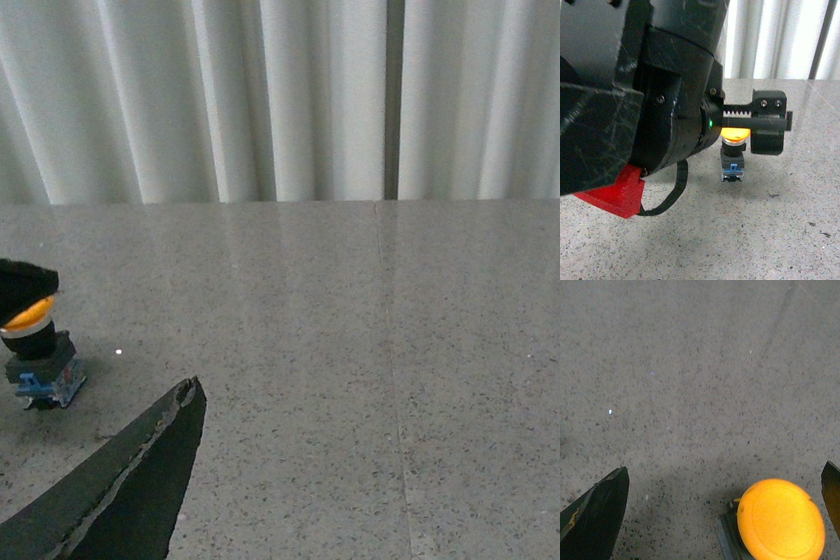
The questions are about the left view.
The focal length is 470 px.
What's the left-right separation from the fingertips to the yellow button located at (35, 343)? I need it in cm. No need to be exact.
left 20
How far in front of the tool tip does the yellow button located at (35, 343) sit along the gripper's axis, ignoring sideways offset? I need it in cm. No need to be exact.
15
